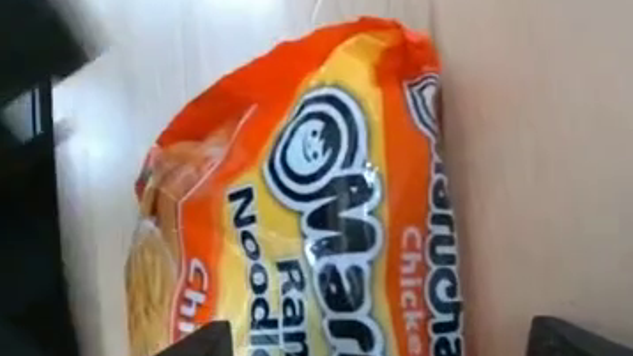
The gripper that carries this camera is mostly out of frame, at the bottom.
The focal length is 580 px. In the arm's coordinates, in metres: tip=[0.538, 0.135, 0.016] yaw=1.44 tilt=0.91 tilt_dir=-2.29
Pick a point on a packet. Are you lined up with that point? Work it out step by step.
Packet: at (299, 303)
Spot straight below the gripper: (392, 349)
Gap right in the image ≈ -0.008 m
Gap up in the image ≈ 0.008 m
Image right, in the arm's axes = (cos(yaw), sin(yaw)) = (cos(1.44), sin(1.44)) = (0.130, 0.991)
Image up, in the arm's axes = (-sin(yaw), cos(yaw)) = (-0.991, 0.130)
Move = gap right × image right + gap up × image up = -0.008 × (0.130, 0.991) + 0.008 × (-0.991, 0.130) = (-0.009, -0.007) m
New position = tip + move = (0.538, 0.135) + (-0.009, -0.007) = (0.529, 0.128) m
Length of the move = √((-0.009)² + (-0.007)²) = 0.011 m
Lined up (within 0.02 m)? 0.011 < 0.02, so yes
